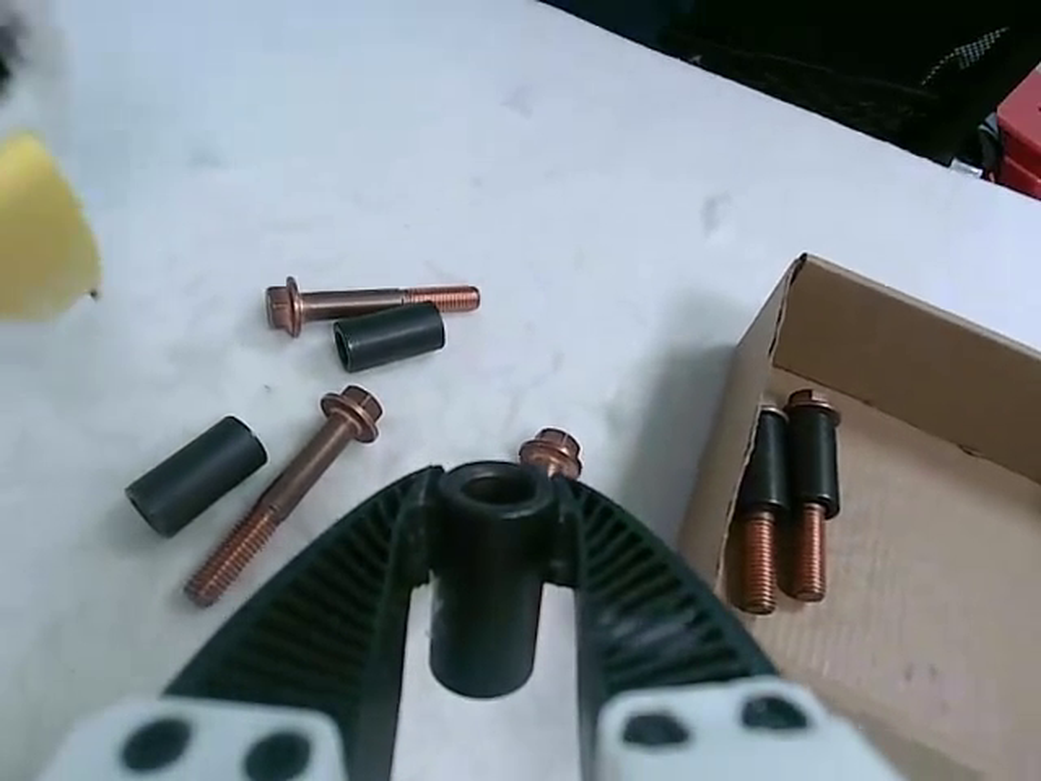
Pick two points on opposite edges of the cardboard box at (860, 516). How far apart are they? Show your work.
True size ≈ 14.1 cm
Edge pixels: (860, 277), (860, 721)
Size in pixels = 721 - 277 = 444 px
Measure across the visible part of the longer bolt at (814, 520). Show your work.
True size ≈ 7.4 cm
Edge pixels: (812, 391), (816, 601)
Size in pixels = sqrt((816 - 812)^2 + (601 - 391)^2) = 210 px
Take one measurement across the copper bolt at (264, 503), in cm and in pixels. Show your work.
True size ≈ 7.5 cm
Edge pixels: (185, 585), (370, 395)
Size in pixels = sqrt((370 - 185)^2 + (585 - 395)^2) = 265 px
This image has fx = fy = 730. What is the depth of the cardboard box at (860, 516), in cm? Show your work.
Depth = focal length * true size / size in pixels = 730 * 14.1 / 444 = 23.2 cm
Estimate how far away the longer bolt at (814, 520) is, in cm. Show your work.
Depth = focal length * true size / size in pixels = 730 * 7.4 / 210 = 25.7 cm
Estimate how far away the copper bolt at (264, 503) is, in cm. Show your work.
Depth = focal length * true size / size in pixels = 730 * 7.5 / 265 = 20.7 cm
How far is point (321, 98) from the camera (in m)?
0.36
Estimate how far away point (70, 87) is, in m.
0.33
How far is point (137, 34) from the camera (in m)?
0.37
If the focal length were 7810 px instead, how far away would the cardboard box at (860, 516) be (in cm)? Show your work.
Depth = focal length * true size / size in pixels = 7810 * 14.1 / 444 = 248.0 cm
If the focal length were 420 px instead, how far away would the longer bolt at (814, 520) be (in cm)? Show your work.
Depth = focal length * true size / size in pixels = 420 * 7.4 / 210 = 14.8 cm
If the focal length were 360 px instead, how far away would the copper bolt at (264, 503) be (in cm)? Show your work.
Depth = focal length * true size / size in pixels = 360 * 7.5 / 265 = 10.2 cm
